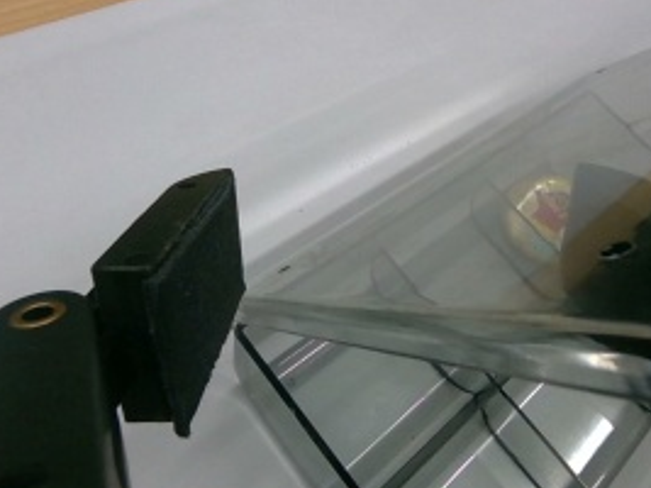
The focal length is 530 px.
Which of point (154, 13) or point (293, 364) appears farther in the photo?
point (154, 13)

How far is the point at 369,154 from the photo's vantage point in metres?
0.24

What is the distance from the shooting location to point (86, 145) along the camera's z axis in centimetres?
21.6

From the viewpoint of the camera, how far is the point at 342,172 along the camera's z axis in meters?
0.23

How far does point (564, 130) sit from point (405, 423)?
0.588 feet

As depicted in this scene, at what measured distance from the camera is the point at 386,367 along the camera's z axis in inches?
7.59

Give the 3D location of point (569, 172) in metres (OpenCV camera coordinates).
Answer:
(0.122, -0.036, 0.255)

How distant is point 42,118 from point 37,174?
0.03 meters

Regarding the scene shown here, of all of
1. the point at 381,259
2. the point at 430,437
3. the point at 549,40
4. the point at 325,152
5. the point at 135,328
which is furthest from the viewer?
the point at 549,40

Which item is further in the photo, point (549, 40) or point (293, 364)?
point (549, 40)

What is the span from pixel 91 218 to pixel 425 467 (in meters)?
0.15

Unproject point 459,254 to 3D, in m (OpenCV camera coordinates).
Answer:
(0.057, 0.005, 0.222)

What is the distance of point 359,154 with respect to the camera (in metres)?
0.24

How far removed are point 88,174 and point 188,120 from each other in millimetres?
46

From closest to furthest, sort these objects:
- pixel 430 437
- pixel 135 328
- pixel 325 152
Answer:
pixel 135 328
pixel 430 437
pixel 325 152

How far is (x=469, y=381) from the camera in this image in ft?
0.64

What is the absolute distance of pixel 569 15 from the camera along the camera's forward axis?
0.33m

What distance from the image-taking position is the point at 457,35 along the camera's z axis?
11.57 inches

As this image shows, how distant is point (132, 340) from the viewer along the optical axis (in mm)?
79

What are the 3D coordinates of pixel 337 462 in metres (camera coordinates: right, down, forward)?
(0.004, 0.071, 0.174)

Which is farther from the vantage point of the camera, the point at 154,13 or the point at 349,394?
the point at 154,13

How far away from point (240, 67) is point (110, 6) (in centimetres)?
6.6

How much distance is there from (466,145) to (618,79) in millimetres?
124
